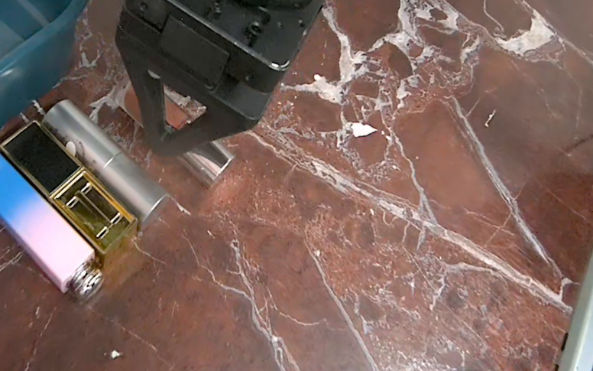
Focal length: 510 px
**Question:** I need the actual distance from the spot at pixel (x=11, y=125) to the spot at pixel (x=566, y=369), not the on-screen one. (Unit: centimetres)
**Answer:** 32 cm

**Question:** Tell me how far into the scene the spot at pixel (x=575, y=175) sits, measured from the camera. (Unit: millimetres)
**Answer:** 389 mm

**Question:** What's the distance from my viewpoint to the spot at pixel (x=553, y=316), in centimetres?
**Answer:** 33 cm

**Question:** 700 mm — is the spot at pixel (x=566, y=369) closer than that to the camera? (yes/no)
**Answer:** yes

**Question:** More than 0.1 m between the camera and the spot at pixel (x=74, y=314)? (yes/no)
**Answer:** yes

